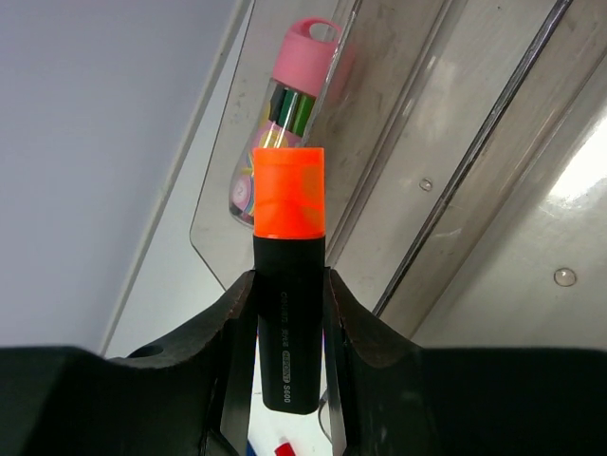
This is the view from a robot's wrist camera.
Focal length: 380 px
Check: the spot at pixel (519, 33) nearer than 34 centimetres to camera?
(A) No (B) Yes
(B) Yes
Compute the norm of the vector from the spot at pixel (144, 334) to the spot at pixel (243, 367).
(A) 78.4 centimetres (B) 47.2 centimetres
(B) 47.2 centimetres
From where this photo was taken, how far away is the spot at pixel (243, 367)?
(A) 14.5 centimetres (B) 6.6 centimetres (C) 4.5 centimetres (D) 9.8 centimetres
(D) 9.8 centimetres
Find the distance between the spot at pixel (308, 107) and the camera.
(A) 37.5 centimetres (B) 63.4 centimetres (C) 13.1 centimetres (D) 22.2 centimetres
(D) 22.2 centimetres
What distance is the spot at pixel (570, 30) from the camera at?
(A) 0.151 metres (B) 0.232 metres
(A) 0.151 metres
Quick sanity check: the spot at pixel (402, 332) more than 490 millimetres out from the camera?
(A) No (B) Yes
(A) No
